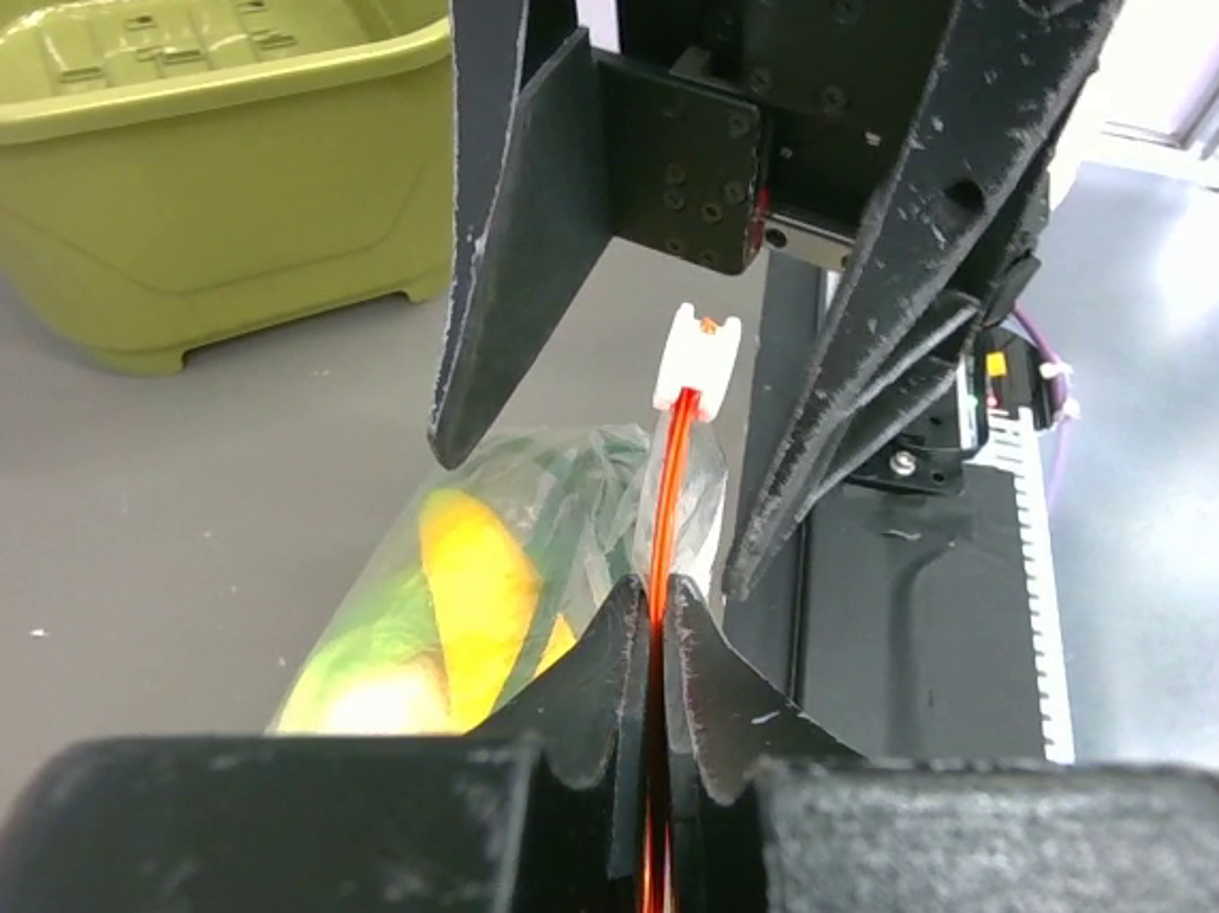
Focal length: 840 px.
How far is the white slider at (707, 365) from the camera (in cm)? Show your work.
Real size ≈ 1.1 cm
Endpoints: (665, 354), (731, 372)
Size in pixels = √((731 − 665)² + (372 − 354)²) = 68 px
Distance = focal length × real size ÷ size in pixels = 840 × 1.1 ÷ 68 = 13.6 cm
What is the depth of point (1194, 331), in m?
0.55
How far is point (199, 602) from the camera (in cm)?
38.1
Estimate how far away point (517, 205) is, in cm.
16.3
